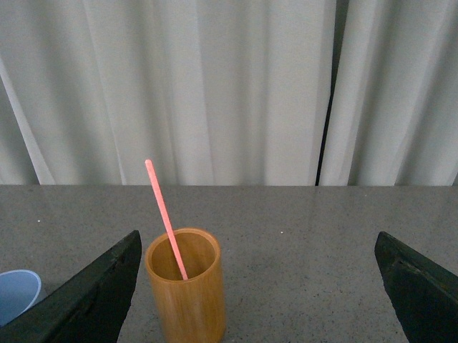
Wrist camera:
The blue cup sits 32.9 cm from the gripper's fingertips.
